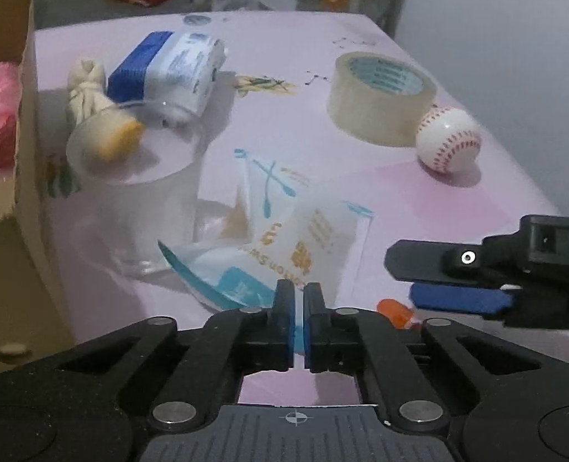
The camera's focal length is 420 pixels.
Operator: How far off is point <276, 387> from whoever took this picture? Measure in inches.
Robot: 7.9 inches
Operator: How far off is point <348, 127> from whoever took this picture? Measure in inches.
Robot: 14.2 inches
Operator: How far off is point <514, 68> from whoever took this picture? Measure in inches.
Robot: 30.6 inches
Operator: How far off is point <498, 88> from whoever took this picture? Measure in inches.
Robot: 33.0 inches
Operator: How far off is point <85, 271> from whoever took this picture? Measure in inches.
Robot: 9.0 inches
Operator: How far off is point <148, 79> from whoever took this picture? Measure in inches.
Robot: 11.6 inches
